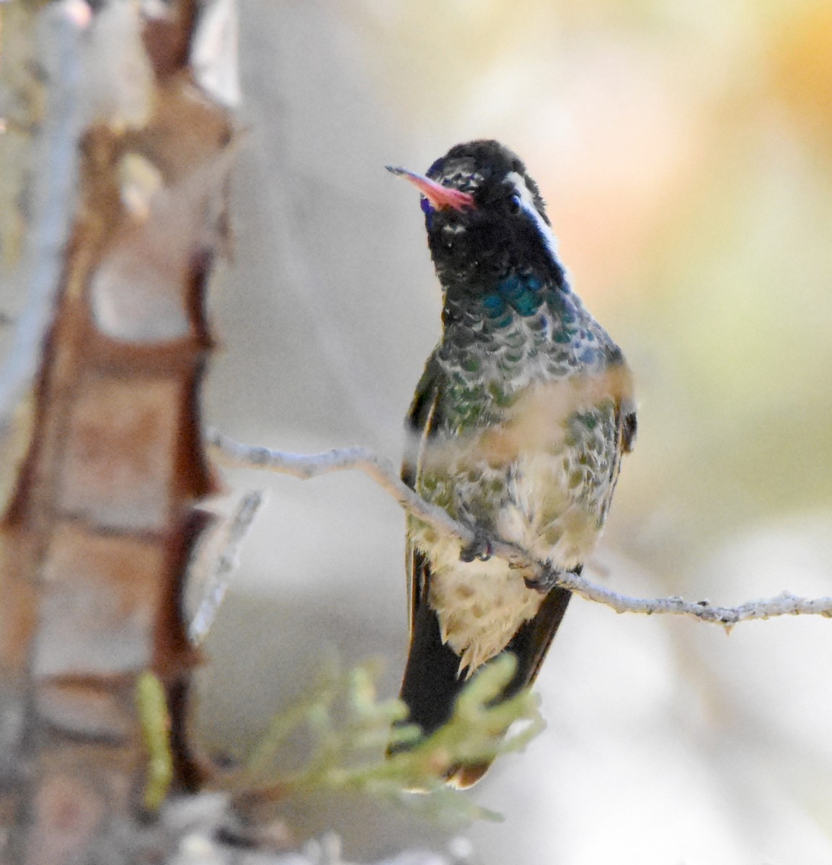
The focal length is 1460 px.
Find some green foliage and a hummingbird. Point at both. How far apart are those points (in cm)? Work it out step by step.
Green foliage: pixel (372, 732), depth ≈ 18.4 cm
Hummingbird: pixel (504, 434), depth ≈ 23.4 cm
Gap across the image ≈ 4.2 cm
Depth gap = 23.4 - 18.4 = 5.0 cm
Straight-line distance = sqrt(gap across the image^2 + depth gap^2) = sqrt(4.2^2 + 5.0^2) = 6.5 cm
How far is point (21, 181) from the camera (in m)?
0.151
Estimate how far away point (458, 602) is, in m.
0.256
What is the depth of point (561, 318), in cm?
23.4
